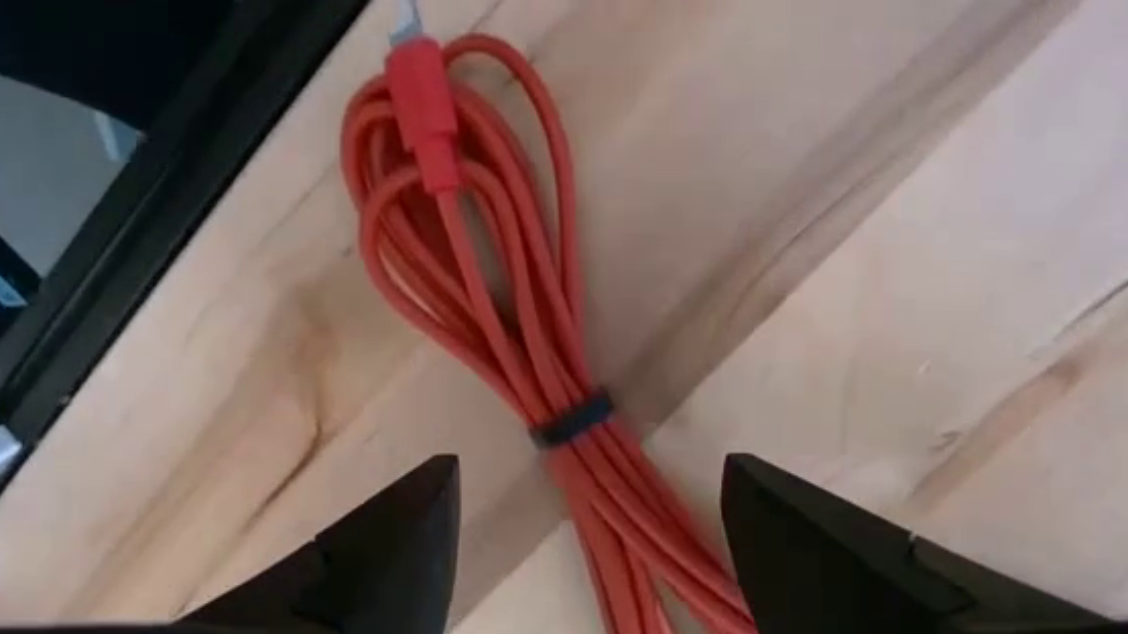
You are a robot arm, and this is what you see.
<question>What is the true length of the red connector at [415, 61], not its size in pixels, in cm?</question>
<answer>2.4 cm or so.</answer>
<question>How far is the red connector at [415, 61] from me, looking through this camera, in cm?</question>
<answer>10.0 cm, roughly.</answer>
